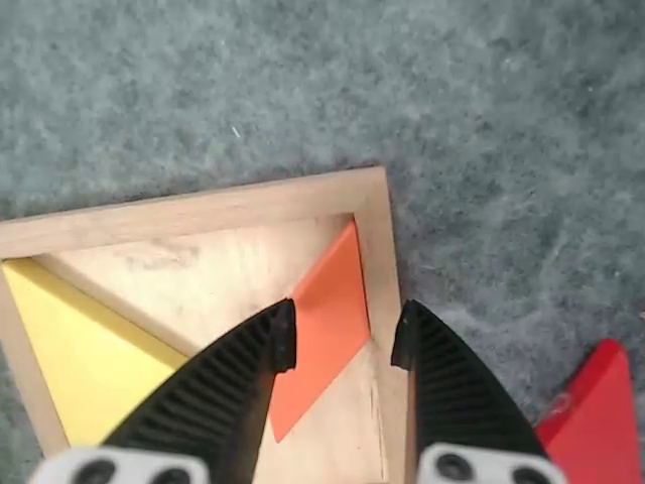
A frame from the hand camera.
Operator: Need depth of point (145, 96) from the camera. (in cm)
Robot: The estimated depth of point (145, 96) from the camera is 12.4 centimeters.
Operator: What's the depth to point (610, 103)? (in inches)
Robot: From where the picture was taken, point (610, 103) is about 4.8 inches away.
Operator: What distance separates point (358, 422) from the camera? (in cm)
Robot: The distance between the lens and point (358, 422) is 15.1 centimeters.
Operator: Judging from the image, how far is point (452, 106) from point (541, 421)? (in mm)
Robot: The distance of point (452, 106) from point (541, 421) is about 106 millimeters.
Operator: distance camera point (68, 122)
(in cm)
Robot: The z-distance from the camera to point (68, 122) is 12.6 centimeters.
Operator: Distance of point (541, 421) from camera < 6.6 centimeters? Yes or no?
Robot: no
